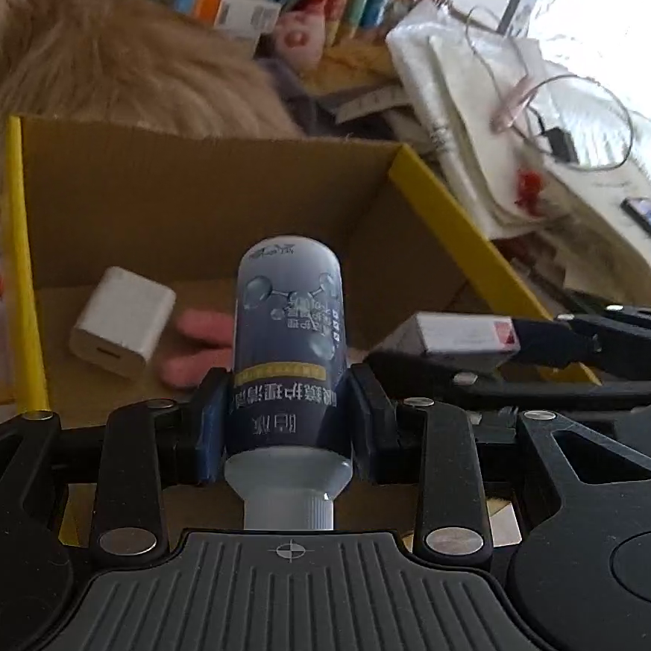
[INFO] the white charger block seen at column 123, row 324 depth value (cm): 27.4
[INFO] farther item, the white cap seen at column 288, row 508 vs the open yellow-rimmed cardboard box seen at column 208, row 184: open yellow-rimmed cardboard box
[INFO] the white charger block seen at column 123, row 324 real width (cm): 4.3
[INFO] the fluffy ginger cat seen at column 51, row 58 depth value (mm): 365
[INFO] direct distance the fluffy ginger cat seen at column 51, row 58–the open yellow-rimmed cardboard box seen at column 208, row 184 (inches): 7.0
